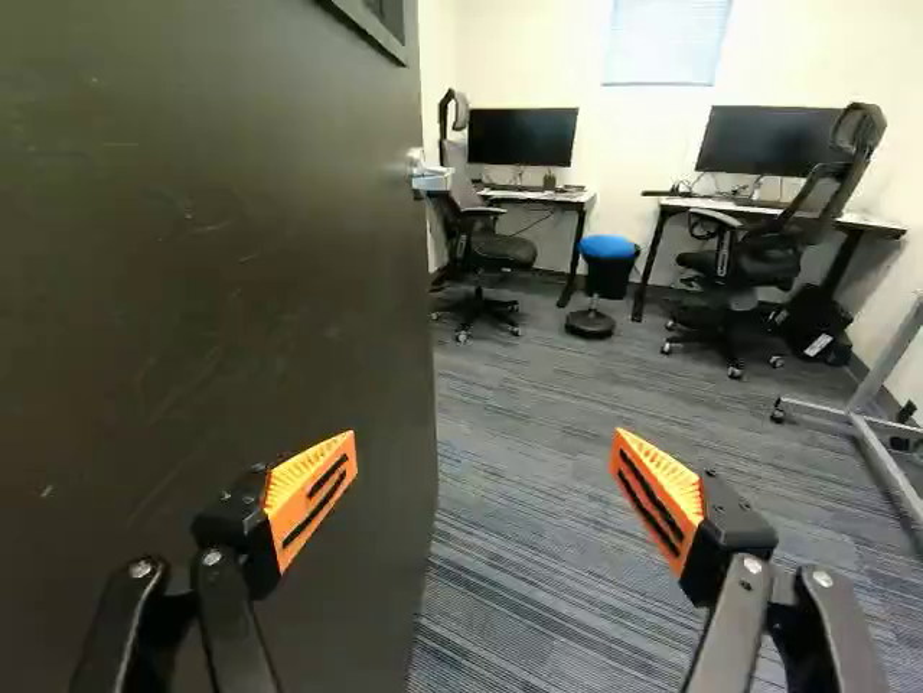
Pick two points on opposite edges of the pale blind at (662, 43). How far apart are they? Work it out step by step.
True size: about 69.8 cm
Edge pixels: (606, 43), (721, 43)
Size in the image = 721 - 606 = 115 px
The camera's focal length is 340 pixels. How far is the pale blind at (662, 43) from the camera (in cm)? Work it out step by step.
Depth = focal length * true size / size in the image = 340 * 69.8 / 115 = 206.4 cm
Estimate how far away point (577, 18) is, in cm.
226.4
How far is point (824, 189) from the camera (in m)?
1.47
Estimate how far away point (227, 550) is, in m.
0.10
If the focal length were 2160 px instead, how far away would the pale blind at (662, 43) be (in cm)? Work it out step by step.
Depth = focal length * true size / size in the image = 2160 * 69.8 / 115 = 1311.0 cm
